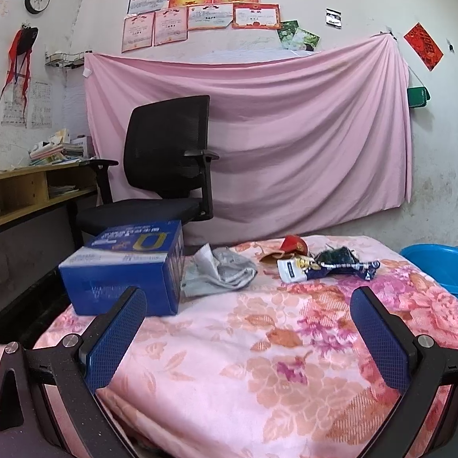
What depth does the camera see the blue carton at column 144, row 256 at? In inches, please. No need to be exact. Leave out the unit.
10
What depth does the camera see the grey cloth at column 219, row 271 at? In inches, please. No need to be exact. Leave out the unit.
12
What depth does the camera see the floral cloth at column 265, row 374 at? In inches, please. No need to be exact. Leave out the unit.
6
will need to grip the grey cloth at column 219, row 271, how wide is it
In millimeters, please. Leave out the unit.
60
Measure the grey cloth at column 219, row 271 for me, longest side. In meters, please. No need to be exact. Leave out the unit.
0.10
